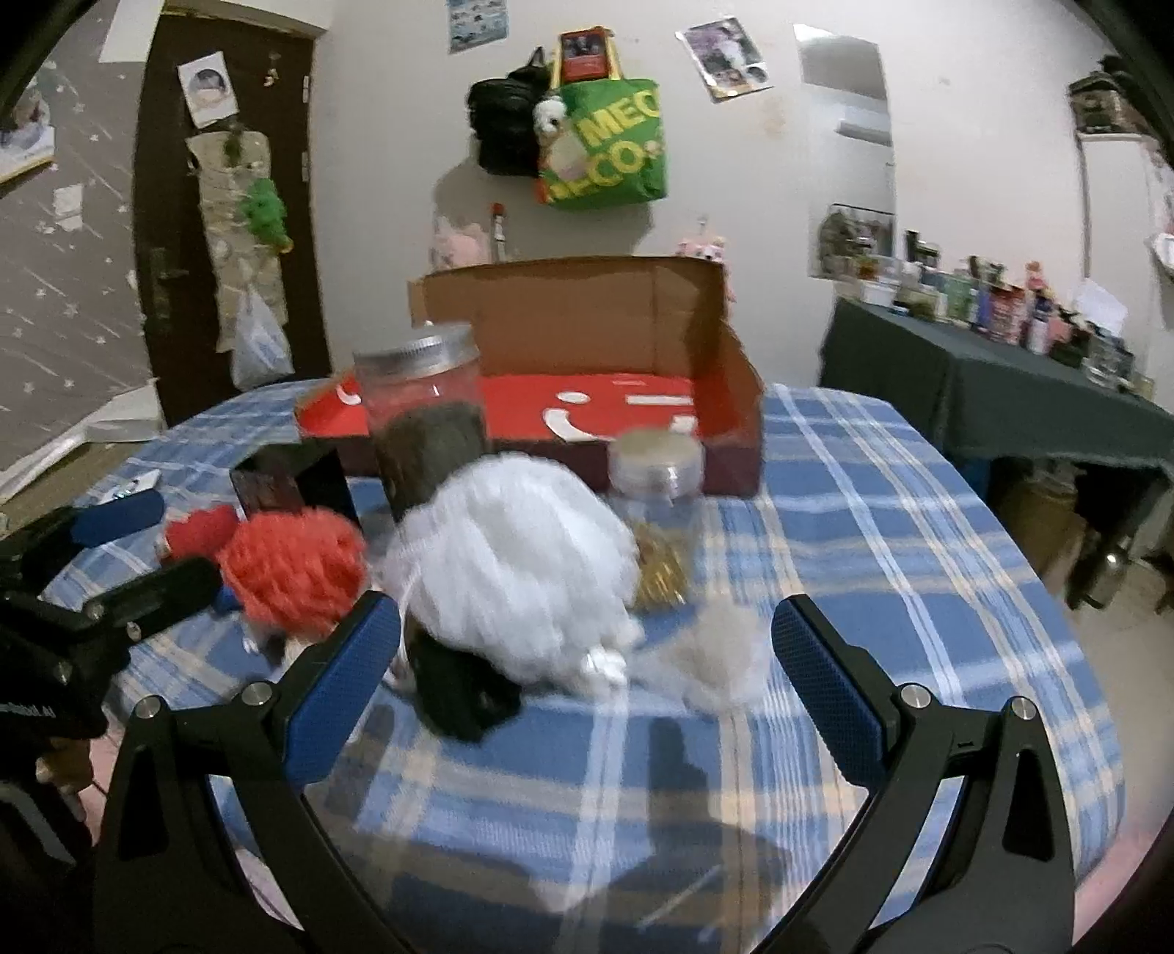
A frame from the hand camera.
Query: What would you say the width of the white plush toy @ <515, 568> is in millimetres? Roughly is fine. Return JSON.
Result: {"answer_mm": 71}
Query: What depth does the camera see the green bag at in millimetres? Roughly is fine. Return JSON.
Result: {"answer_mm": 960}
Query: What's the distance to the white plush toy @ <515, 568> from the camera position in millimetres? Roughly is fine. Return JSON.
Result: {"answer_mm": 139}
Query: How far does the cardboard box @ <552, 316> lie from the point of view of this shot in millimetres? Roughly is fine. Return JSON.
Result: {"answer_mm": 505}
